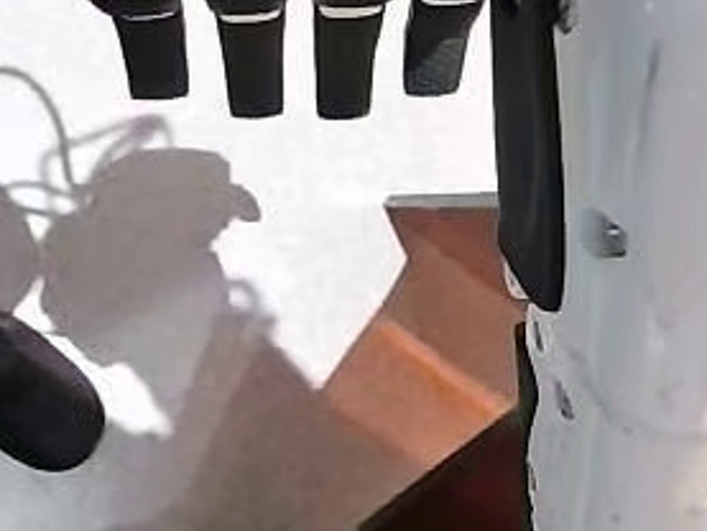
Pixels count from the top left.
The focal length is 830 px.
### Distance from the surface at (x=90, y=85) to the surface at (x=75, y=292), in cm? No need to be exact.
13 cm

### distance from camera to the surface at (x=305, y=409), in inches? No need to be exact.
22 in

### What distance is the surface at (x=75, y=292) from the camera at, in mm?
508 mm

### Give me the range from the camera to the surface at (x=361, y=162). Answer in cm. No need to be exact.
57 cm

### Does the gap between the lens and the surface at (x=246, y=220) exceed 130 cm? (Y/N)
N

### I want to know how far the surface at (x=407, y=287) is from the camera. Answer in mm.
582 mm

